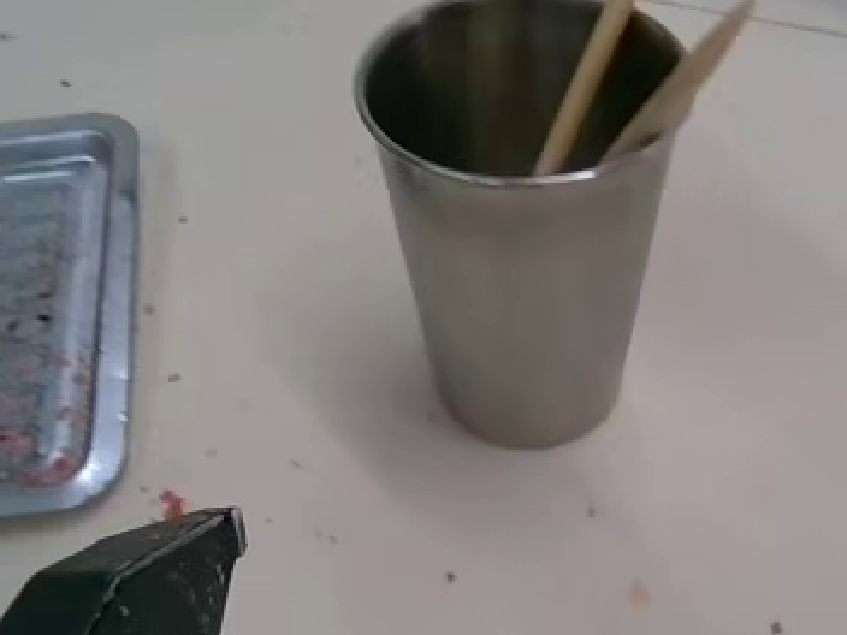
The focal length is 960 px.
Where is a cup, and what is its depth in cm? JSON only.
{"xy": [525, 265], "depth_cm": 19.2}
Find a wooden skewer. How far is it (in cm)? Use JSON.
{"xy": [609, 32], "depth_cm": 19.5}
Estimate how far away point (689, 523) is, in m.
0.222
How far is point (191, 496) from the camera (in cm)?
22.5
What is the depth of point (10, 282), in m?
0.263
